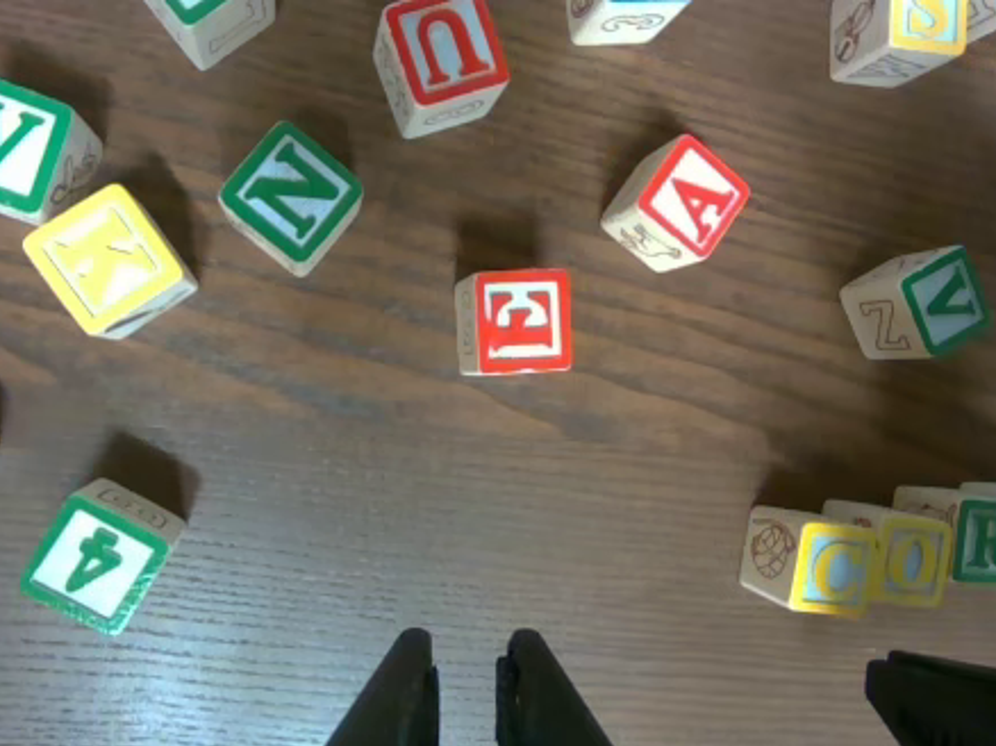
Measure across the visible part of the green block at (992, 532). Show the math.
Actual span ≈ 2.8 cm
Opposite edges: (989, 580), (994, 501)
Apparent span = √((994 − 989)² + (580 − 501)²) = 79 px
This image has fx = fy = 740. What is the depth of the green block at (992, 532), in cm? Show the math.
Depth = focal length × actual span / apparent span = 740 × 2.8 / 79 = 26.2 cm
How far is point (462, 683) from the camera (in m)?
0.252
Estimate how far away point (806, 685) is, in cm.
28.0
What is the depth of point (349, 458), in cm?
24.0
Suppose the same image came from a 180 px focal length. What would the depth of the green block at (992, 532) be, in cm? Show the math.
Depth = focal length × actual span / apparent span = 180 × 2.8 / 79 = 6.4 cm
